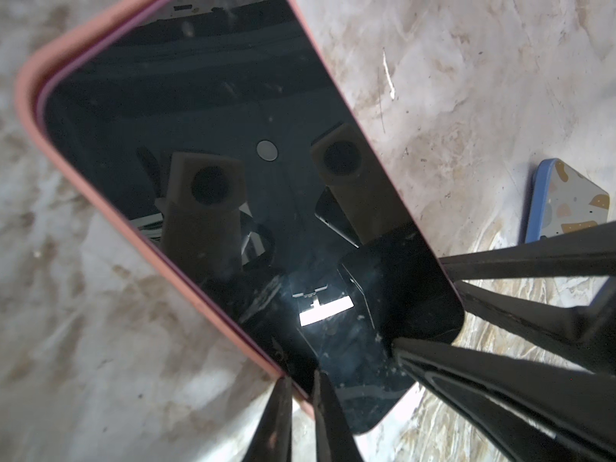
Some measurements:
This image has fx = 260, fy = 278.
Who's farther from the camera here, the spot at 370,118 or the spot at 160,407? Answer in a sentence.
From the camera's viewpoint, the farther of the spot at 370,118 and the spot at 160,407 is the spot at 370,118.
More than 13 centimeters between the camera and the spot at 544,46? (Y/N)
Y
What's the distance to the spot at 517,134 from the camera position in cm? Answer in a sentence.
The camera is separated from the spot at 517,134 by 17.7 centimeters.
